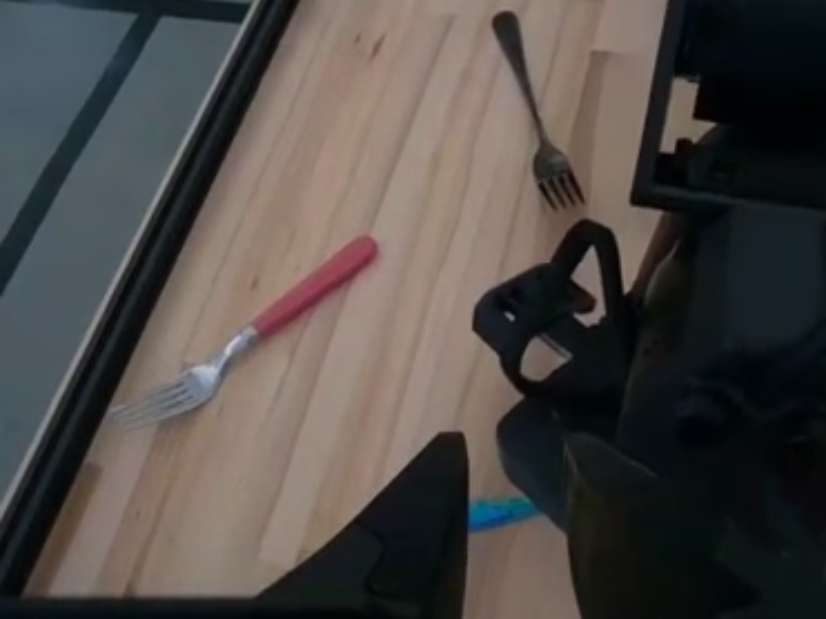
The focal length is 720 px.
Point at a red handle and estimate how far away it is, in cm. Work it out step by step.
Position in the image: (350, 261)
Edge pixels: (259, 331), (375, 240)
Apparent size = sqrt((375 - 259)^2 + (331 - 240)^2) = 147 px
Physical size: about 9.5 cm
Depth = focal length * physical size / apparent size = 720 * 9.5 / 147 = 46.5 cm
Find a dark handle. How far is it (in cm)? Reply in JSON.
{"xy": [502, 23], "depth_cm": 54.9}
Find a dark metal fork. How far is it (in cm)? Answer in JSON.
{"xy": [557, 183], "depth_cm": 48.0}
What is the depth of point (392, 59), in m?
0.552
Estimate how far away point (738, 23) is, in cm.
18.3
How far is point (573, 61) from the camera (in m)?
0.527
